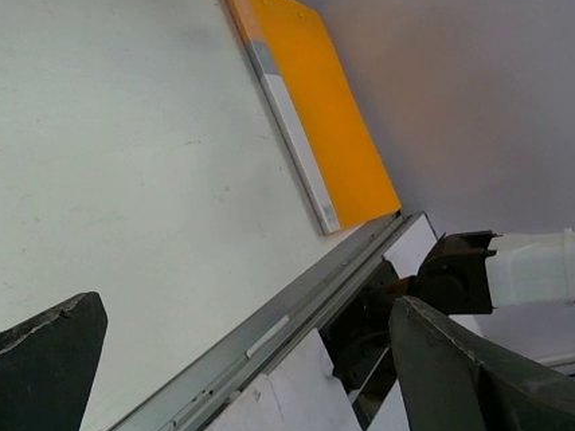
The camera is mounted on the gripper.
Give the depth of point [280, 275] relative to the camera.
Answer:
0.495 meters
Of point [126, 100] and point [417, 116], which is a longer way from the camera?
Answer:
point [417, 116]
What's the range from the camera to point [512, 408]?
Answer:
0.075 meters
